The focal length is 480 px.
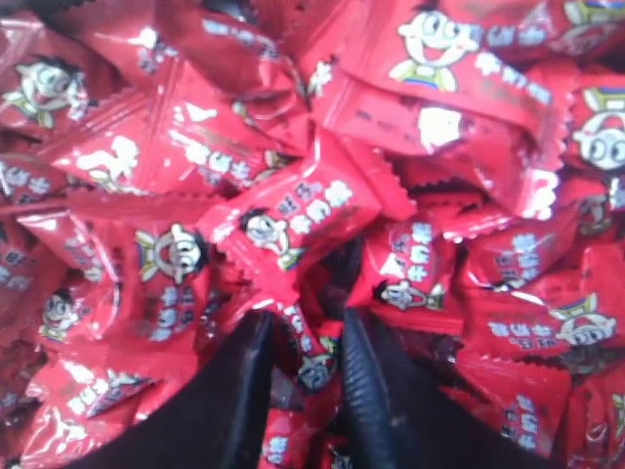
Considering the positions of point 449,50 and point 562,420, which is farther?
point 562,420

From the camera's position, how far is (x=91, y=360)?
0.367 feet

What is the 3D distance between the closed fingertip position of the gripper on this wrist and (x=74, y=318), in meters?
0.06

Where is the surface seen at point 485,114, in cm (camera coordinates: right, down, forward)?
(2.9, -1.6, 8.0)

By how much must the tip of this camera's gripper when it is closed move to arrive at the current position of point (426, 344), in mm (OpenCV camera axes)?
(30, 1, 3)

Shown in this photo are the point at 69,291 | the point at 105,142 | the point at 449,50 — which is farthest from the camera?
the point at 69,291

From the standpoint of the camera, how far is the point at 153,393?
0.12 meters

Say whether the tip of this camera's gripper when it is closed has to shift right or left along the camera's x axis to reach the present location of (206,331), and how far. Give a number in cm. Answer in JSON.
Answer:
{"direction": "left", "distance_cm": 2.5}

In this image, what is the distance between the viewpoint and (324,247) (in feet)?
0.34

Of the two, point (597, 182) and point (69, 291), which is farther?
point (69, 291)

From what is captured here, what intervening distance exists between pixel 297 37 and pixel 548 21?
0.145 ft

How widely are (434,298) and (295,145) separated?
4.8cm

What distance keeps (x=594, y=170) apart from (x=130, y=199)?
3.66 inches

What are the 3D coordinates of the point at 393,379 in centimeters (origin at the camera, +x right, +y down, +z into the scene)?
(1.4, 2.8, 8.3)

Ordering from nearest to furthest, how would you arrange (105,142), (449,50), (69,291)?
1. (449,50)
2. (105,142)
3. (69,291)

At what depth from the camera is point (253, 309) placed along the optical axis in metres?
0.11

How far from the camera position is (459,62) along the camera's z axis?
0.08 metres

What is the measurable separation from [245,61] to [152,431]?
6.3cm

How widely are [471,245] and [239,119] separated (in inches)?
2.28

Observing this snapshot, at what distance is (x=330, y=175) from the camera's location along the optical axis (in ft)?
0.31

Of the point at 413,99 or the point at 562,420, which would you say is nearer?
the point at 413,99

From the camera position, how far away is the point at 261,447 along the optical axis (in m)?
0.10

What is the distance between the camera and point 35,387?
0.401 ft

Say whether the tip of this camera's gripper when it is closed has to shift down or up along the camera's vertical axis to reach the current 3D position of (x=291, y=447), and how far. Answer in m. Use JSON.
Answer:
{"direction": "down", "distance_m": 0.024}

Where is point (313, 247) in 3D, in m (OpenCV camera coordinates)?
(0.001, 0.007, 0.102)

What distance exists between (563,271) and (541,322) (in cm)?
1.3

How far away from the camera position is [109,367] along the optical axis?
11.3cm
